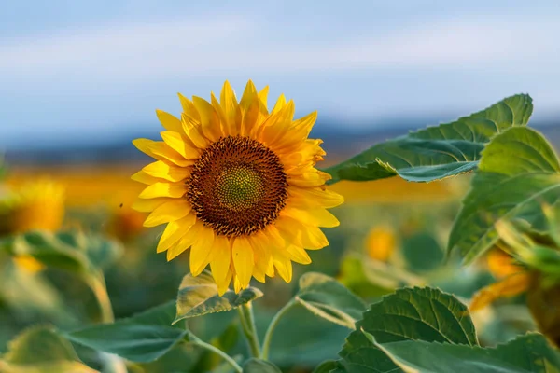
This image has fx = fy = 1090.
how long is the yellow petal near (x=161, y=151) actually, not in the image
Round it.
Somewhere around 0.05 m.

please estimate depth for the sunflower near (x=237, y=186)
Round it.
The sunflower near (x=237, y=186) sits about 0.91 m away.

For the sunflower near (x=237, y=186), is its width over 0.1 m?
yep

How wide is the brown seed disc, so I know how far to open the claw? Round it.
Maybe 0.08 m.

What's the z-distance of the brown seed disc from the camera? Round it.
Maybe 0.91 m.

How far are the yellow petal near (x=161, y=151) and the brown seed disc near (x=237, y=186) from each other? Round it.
roughly 0.10 m

